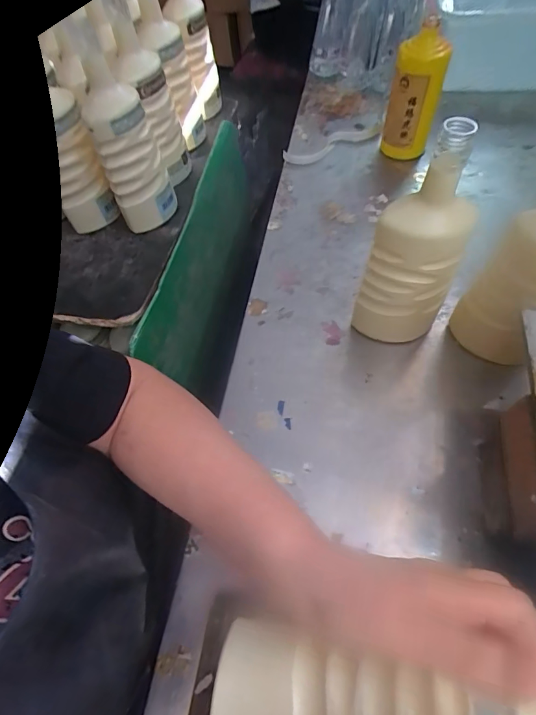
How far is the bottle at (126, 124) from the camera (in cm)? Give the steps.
Endpoints: (73, 14), (157, 228)
Physical span ~ 30.1 cm
Span in pixels = sqrt((157 - 73)**2 + (228 - 14)**2) = 230 px
Focal length ~ 410 px
Depth = focal length * physical span / span in pixels = 410 * 30.1 / 230 = 53.7 cm
